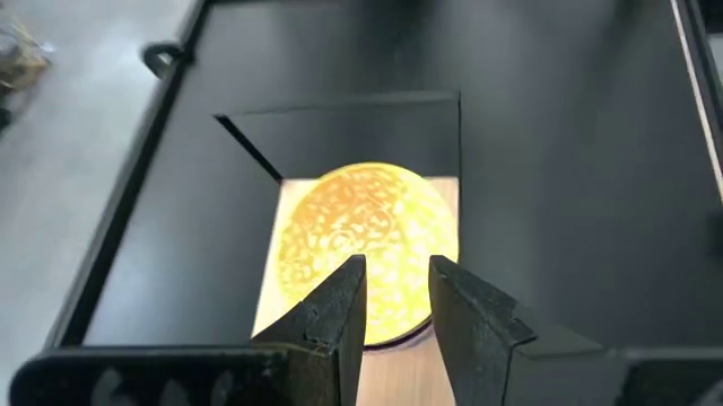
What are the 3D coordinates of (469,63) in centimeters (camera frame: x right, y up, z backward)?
(14.1, 19.3, -49.0)

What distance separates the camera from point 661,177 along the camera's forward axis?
1.235ft

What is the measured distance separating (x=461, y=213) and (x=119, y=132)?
2.29 m

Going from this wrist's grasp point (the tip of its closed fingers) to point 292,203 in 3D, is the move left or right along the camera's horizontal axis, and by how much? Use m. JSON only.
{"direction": "left", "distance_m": 0.093}

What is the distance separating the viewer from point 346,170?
258mm

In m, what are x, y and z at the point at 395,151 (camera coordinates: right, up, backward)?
(0.039, 0.070, -0.463)

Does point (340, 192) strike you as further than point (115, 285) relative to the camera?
No

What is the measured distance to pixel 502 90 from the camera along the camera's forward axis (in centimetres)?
46.2

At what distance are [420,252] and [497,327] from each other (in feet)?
0.63

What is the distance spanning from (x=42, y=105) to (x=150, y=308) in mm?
2731

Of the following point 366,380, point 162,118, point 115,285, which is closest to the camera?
point 366,380

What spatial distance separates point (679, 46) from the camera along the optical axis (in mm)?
429

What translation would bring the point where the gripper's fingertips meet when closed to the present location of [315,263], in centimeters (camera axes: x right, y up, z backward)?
(-4.6, -2.3, -16.0)

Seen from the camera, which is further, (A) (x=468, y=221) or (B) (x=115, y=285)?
(B) (x=115, y=285)

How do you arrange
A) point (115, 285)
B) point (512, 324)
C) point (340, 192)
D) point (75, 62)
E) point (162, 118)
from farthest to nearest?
point (75, 62), point (162, 118), point (115, 285), point (340, 192), point (512, 324)

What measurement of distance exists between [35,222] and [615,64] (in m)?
2.56

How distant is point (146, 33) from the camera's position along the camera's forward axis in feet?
7.89

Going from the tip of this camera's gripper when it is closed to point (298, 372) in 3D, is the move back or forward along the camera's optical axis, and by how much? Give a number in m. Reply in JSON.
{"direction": "back", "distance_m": 0.072}

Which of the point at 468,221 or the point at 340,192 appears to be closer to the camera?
the point at 340,192

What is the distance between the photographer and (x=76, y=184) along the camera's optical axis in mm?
1982

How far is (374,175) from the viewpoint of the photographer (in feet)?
0.84

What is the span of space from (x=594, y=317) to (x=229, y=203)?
1.450 ft

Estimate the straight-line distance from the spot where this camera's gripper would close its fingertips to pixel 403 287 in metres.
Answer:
0.14

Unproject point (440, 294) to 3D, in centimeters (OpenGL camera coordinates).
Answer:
(1.9, -2.2, -9.2)

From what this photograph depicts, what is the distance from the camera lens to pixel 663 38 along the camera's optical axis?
0.44 meters

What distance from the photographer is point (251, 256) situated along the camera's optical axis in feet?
1.50

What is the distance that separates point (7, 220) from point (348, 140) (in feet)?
8.04
